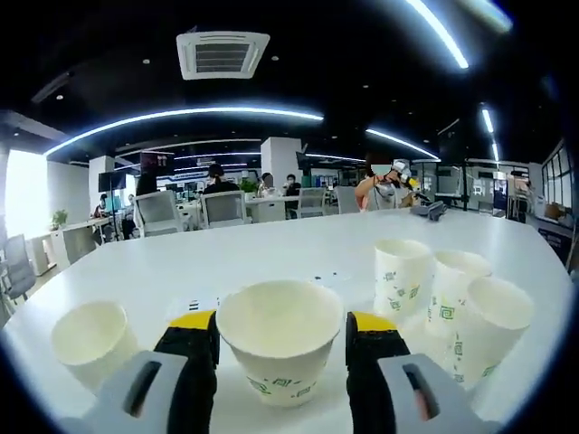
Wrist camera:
The surface at (147, 212) and the surface at (342, 226): which of them is farther from the lens?
=> The surface at (147, 212), by depth.
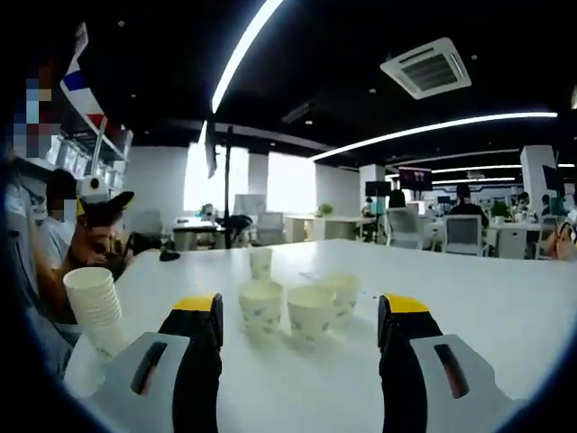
The surface at (154, 229) and the surface at (312, 189): which of them is farther from the lens?
=> The surface at (312, 189), by depth.
